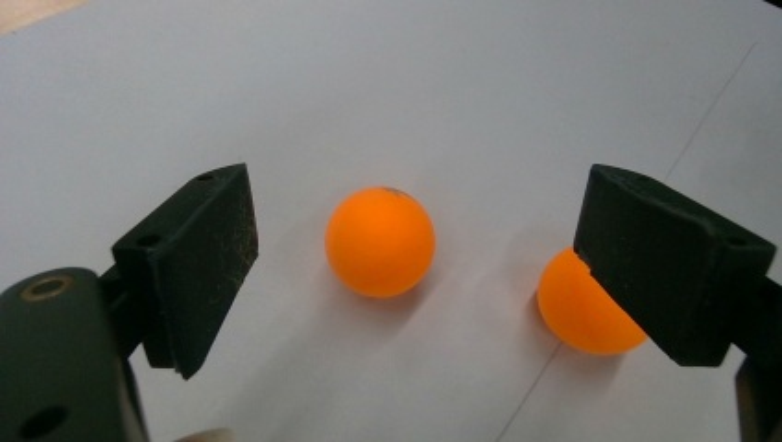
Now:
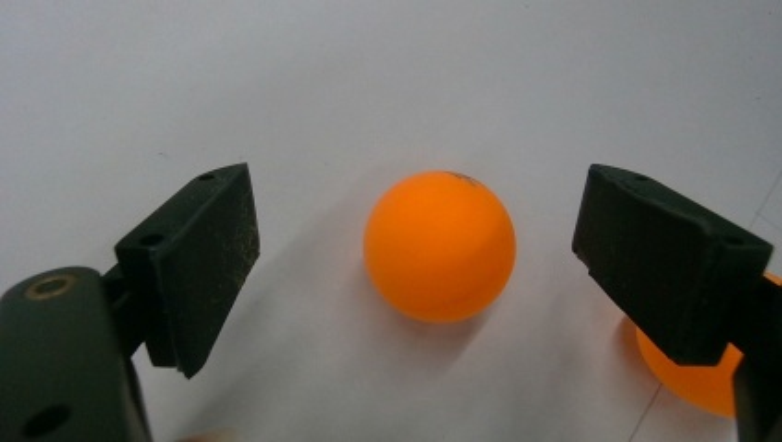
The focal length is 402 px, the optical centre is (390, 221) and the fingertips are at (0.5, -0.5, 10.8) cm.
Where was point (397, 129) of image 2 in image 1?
[358, 157]
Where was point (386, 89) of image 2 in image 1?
[349, 124]
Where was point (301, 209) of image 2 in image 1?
[282, 221]
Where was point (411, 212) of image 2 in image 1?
[356, 219]
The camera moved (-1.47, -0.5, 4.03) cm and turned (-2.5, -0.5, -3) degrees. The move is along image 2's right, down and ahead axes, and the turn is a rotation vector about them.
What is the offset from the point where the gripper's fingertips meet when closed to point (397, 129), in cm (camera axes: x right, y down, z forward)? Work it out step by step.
In image 1: (358, 157)
Lens distortion: small
Without the rotation = (358, 157) rotated by (2.5, 0.5, 3) degrees = (365, 137)
Shift in x = 365 - 397 = -32 px
Pixels from centre = 365 - 390 = -25 px
Depth = (focal length × move right - pixels from centre × move ahead) / shift = (402 × (-1.47) - (-25) × 4.03) / (-32) = (-590.94 - (-100.75)) / (-32) = -490.19 / (-32) = 15.3 cm
Right of the camera = (x - centre x) × depth / focal length = (397 - 390) × 15.3 / 402 = 0.3 cm
Down from the camera = (y - centre y) × depth / focal length = (129 - 221) × 15.3 / 402 = -3.5 cm
From the fingertips = (right, down, depth) - fingertips = (0.3, -3.5, 15.3) - (0.5, -0.5, 10.8) = (-0.2, -3.0, 4.5) cm
Between the fingers? no
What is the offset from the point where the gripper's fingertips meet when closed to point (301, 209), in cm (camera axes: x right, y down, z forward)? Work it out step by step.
In image 1: (282, 221)
Lens distortion: small, but the point shifts too little to triangulate reliably
Depth ≈ 12.7 cm
Right of the camera = (x - centre x) × depth / focal length = (301 - 390) × 12.7 / 402 = -2.8 cm
Down from the camera = (y - centre y) × depth / focal length = (209 - 221) × 12.7 / 402 = -0.4 cm
From the fingertips = (right, down, depth) - fingertips = (-2.8, -0.4, 12.7) - (0.5, -0.5, 10.8) = (-3.3, 0.1, 1.9) cm
Between the fingers? no
